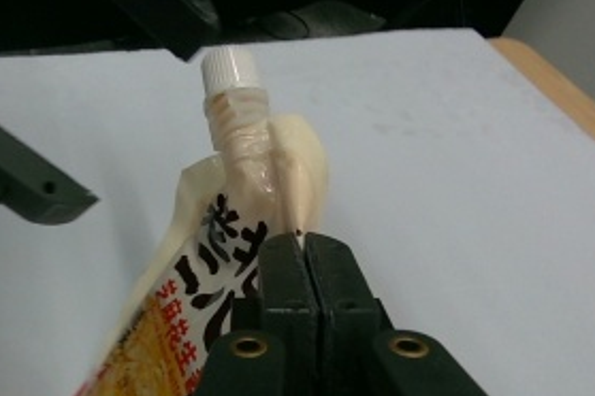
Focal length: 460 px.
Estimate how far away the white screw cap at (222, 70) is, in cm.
11.7
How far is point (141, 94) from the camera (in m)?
0.33
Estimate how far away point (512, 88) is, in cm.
40.7
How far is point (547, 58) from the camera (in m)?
1.40
